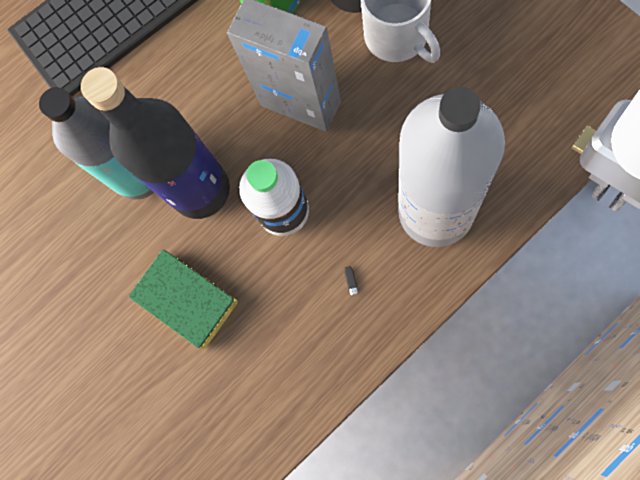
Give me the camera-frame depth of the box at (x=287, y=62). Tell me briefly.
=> Somewhere near 70.3 cm.
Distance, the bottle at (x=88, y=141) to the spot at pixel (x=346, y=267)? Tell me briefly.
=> roughly 31.3 cm
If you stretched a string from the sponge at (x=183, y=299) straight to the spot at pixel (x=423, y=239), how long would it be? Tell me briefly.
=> The distance is about 28.1 cm.
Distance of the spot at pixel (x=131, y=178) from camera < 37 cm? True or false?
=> false
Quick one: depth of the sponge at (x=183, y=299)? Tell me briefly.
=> Its depth is about 81.0 cm.
